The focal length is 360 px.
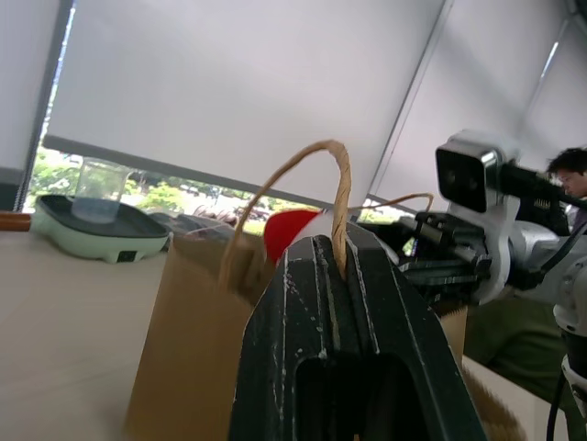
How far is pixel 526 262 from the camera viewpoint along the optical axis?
0.789ft

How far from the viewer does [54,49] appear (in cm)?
68.5

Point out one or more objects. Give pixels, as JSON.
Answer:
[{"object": "tan cord handle", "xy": [337, 198]}]

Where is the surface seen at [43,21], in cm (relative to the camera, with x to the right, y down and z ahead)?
(-44.7, -36.2, 66.0)

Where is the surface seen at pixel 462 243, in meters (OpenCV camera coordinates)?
(0.107, 0.014, 0.224)

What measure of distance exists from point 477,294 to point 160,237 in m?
0.520

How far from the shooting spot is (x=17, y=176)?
70.5 cm

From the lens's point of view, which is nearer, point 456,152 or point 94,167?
point 456,152

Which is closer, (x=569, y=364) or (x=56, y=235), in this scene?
(x=569, y=364)

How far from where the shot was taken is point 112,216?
2.089 ft

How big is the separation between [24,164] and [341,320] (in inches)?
33.09

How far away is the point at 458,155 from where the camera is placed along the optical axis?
0.224 m

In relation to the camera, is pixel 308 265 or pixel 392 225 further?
pixel 392 225

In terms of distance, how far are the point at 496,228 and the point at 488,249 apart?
1.4 cm

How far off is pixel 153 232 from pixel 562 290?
584 mm

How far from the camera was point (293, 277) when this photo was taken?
0.220ft

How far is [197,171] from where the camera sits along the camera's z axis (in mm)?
1058

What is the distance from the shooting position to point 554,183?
216 millimetres
